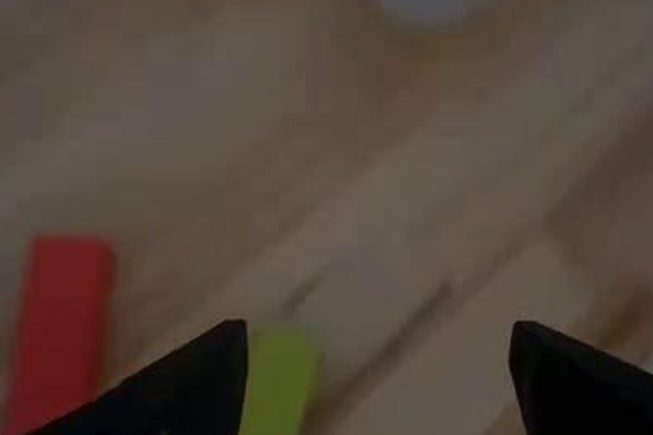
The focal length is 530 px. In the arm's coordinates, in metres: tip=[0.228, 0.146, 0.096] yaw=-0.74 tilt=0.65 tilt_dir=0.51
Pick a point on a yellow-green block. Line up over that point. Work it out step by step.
Yellow-green block: at (261, 432)
Spot straight below the gripper: (304, 371)
Offset right in the image ≈ -0.015 m
Offset up in the image ≈ -0.022 m
Image right, in the arm's axes = (cos(yaw), sin(yaw)) = (cos(-0.74), sin(-0.74)) = (0.738, -0.674)
Image up, in the arm's axes = (-sin(yaw), cos(yaw)) = (0.674, 0.738)
Move = offset right × image right + offset up × image up = -0.015 × (0.738, -0.674) + (-0.022) × (0.674, 0.738) = (-0.026, -0.006) m
New position = tip + move = (0.228, 0.146) + (-0.026, -0.006) = (0.202, 0.140) m
Length of the move = √((-0.026)² + (-0.006)²) = 0.027 m
Lined up already (within 0.02 m)? 0.027 ≥ 0.02, so no
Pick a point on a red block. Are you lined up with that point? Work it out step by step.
Red block: at (54, 337)
Spot straight below the gripper: (304, 371)
Offset right in the image ≈ -0.088 m
Offset up in the image ≈ 0.010 m
Image right, in the arm's axes = (cos(yaw), sin(yaw)) = (cos(-0.74), sin(-0.74)) = (0.738, -0.674)
Image up, in the arm's axes = (-sin(yaw), cos(yaw)) = (0.674, 0.738)
Move = offset right × image right + offset up × image up = -0.088 × (0.738, -0.674) + 0.010 × (0.674, 0.738) = (-0.058, 0.067) m
New position = tip + move = (0.228, 0.146) + (-0.058, 0.067) = (0.170, 0.213) m
Length of the move = √((-0.058)² + 0.067²) = 0.089 m
Lined up (within 0.02 m)? 0.089 ≥ 0.02, so no
